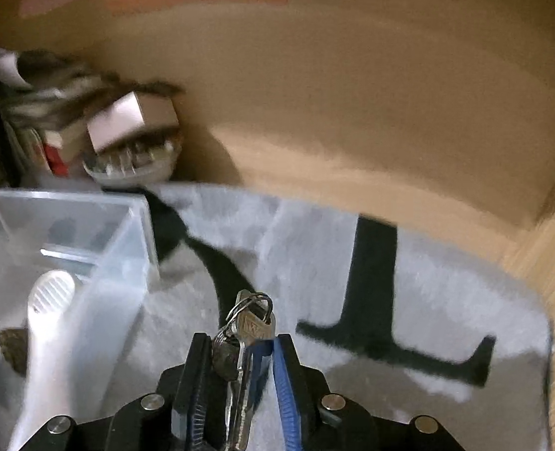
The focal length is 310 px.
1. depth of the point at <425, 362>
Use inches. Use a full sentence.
In this image, the depth of the point at <425, 362> is roughly 7.6 in.
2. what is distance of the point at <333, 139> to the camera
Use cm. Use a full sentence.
The distance between the lens and the point at <333, 139> is 31.1 cm.
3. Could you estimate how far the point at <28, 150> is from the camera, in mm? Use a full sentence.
The range from the camera to the point at <28, 150> is 264 mm.
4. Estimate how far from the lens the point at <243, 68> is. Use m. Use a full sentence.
In camera coordinates, the point at <243, 68> has a depth of 0.287 m.
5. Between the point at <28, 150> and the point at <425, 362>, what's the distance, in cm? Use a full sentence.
A straight line from the point at <28, 150> to the point at <425, 362> would be 45.1 cm long.
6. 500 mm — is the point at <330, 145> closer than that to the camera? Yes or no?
yes
